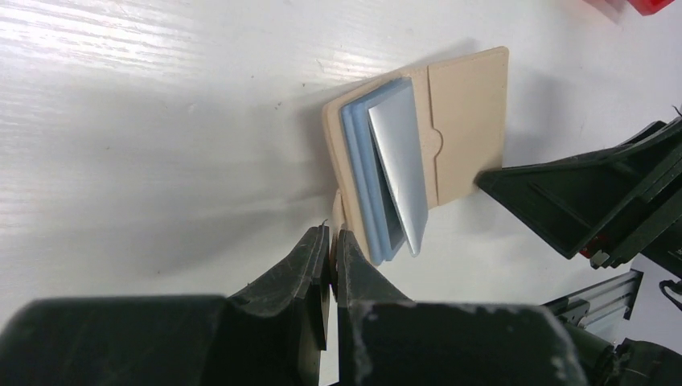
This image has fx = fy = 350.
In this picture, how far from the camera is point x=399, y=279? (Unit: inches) About 10.5 in from the camera.
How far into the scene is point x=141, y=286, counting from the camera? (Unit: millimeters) Roughly 166 mm.
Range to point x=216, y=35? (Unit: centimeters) That's 15.8 cm.
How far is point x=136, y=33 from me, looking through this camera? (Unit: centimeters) The camera is 14.2 cm from point x=136, y=33.
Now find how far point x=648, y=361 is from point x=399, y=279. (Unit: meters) Best guess: 0.300 m.
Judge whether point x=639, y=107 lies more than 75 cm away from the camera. No
